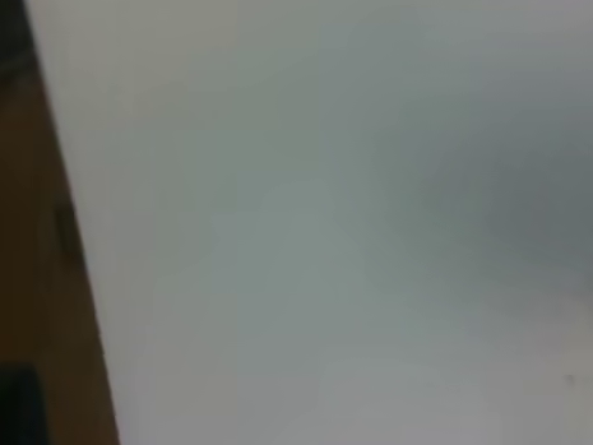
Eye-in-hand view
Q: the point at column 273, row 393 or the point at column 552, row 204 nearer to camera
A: The point at column 552, row 204.
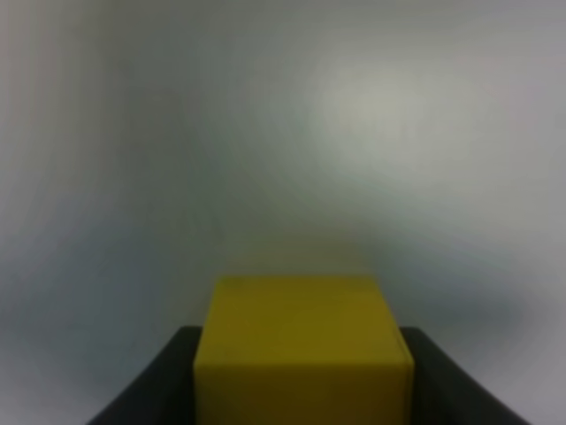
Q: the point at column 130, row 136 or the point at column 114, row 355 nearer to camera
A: The point at column 130, row 136.
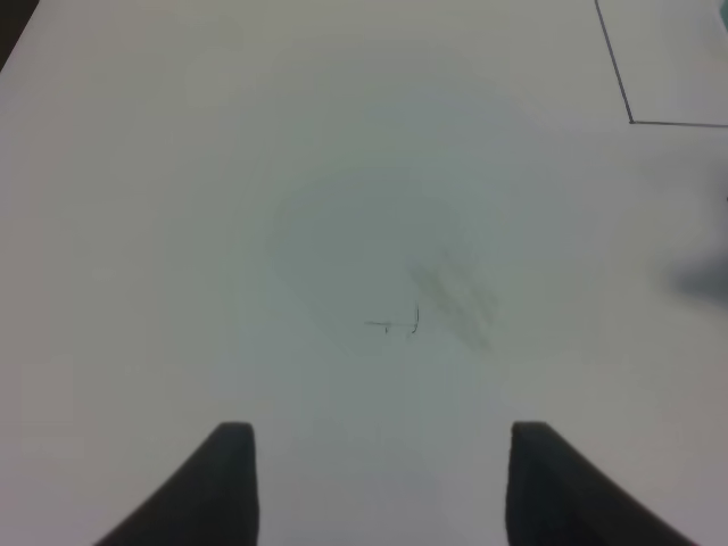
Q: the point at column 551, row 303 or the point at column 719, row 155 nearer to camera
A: The point at column 551, row 303.
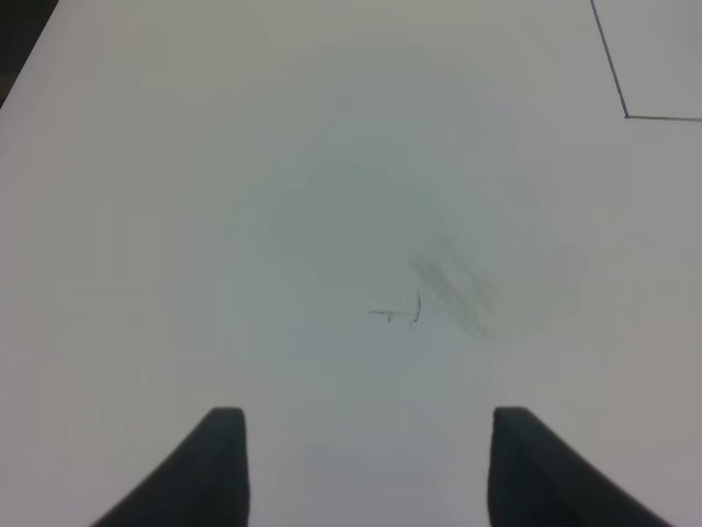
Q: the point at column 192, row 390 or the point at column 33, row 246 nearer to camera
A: The point at column 192, row 390.
